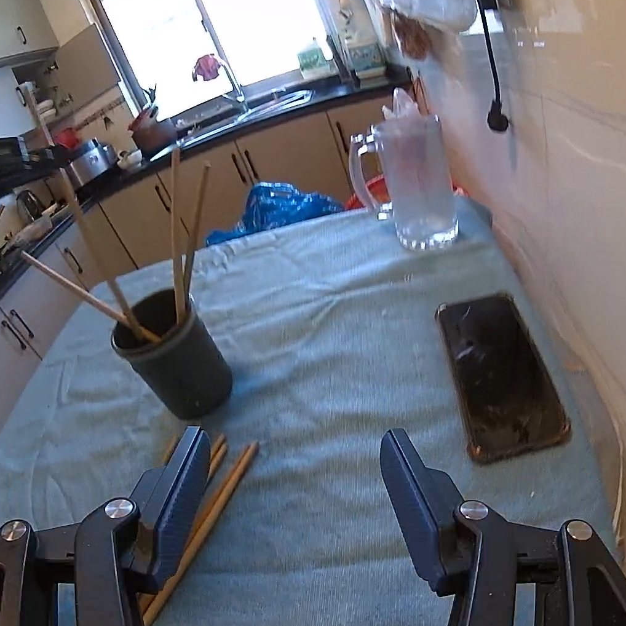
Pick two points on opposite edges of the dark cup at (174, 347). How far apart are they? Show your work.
True size ≈ 12.4 cm
Edges: (135, 305), (224, 401)
Size in pixels = √((224 − 135)² + (401 − 305)²) = 131 px
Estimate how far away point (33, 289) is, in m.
1.124
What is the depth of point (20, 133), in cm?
126.4
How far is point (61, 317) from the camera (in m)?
1.243
